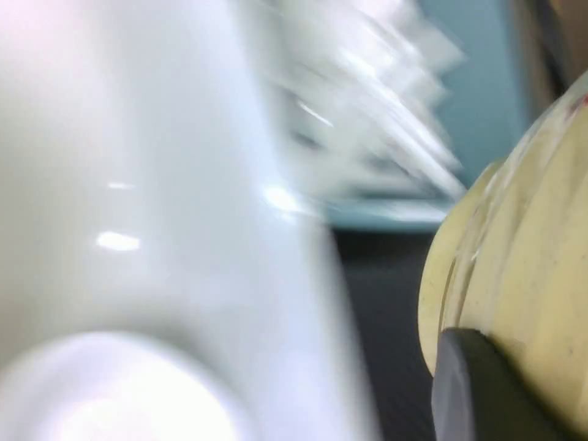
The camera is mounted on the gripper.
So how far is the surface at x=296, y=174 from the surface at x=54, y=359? Approx. 19.3 centimetres
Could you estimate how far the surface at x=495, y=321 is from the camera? Approx. 10.6 centimetres
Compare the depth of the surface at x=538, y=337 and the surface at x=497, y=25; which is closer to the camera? The surface at x=538, y=337
